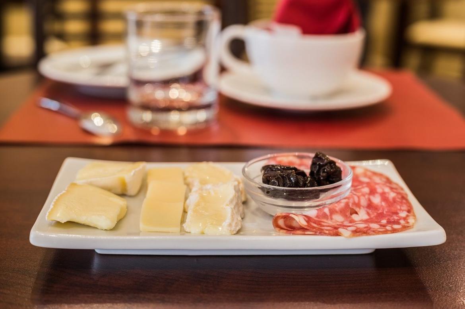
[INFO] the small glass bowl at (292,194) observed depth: 18.9 inches
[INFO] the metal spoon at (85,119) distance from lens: 26.5 inches
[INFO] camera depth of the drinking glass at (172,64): 27.6 inches
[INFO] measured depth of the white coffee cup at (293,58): 27.2 inches
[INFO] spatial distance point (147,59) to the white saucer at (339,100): 6.9 inches
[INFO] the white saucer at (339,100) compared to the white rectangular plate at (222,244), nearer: the white rectangular plate
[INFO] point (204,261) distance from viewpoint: 18.4 inches
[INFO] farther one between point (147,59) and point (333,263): point (147,59)
